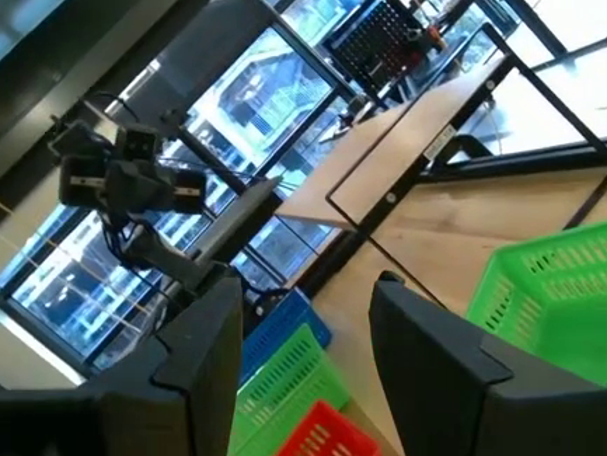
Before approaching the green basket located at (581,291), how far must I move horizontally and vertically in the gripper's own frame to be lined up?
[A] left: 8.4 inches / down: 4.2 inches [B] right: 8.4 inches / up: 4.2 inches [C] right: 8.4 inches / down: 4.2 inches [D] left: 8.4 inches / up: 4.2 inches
C

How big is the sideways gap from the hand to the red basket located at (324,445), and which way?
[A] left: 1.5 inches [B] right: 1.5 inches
B

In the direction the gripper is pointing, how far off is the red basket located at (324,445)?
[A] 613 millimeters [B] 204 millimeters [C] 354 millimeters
B

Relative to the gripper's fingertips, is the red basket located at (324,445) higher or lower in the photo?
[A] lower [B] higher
A

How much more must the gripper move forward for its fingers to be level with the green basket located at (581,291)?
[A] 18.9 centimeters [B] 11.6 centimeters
A

